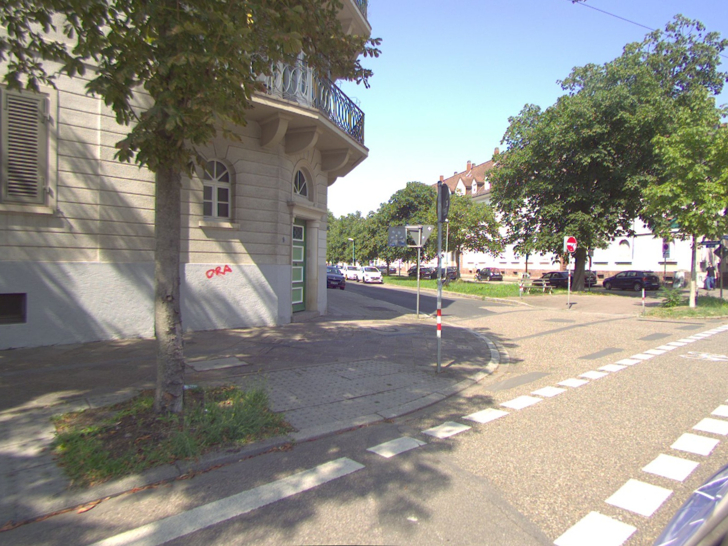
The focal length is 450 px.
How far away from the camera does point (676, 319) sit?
1415 cm

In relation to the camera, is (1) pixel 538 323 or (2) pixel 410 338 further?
(1) pixel 538 323

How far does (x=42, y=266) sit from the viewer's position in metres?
6.83

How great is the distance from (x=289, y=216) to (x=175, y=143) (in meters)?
6.25

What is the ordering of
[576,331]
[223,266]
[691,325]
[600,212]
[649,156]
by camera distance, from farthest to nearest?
1. [600,212]
2. [649,156]
3. [691,325]
4. [576,331]
5. [223,266]

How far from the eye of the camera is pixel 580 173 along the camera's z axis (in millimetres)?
24529

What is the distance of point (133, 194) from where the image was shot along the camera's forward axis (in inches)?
303

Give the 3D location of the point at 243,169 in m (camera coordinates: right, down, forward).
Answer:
(-2.55, -2.09, 9.37)

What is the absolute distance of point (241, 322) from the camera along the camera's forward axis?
939 cm

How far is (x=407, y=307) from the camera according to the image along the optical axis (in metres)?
16.3

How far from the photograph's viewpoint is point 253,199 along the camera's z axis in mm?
9529

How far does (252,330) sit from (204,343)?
1373 millimetres

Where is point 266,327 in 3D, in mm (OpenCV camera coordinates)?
(-2056, 1114, 9478)

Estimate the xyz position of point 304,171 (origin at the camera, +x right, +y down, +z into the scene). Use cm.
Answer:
(-154, -251, 1151)

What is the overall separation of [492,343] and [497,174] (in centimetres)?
1959

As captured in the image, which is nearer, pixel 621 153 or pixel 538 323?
pixel 538 323

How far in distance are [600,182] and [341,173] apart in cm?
1727

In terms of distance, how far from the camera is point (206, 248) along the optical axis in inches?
349

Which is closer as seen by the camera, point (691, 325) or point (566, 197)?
point (691, 325)

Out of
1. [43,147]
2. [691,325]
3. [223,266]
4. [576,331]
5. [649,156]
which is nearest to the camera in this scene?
[43,147]

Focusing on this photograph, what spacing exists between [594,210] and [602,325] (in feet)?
45.4

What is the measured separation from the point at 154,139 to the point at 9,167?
4.48m

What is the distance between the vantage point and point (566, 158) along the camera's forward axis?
79.2 feet
